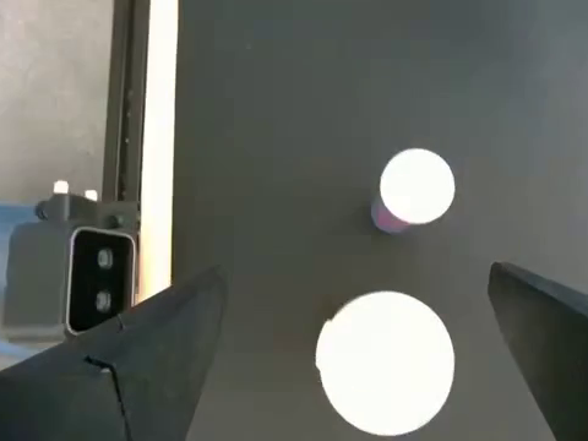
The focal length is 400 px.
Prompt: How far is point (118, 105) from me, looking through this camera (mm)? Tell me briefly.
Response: Around 226 millimeters.

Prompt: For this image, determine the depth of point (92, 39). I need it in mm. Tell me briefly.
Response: Around 234 millimeters.

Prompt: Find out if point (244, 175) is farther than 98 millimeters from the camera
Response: Yes

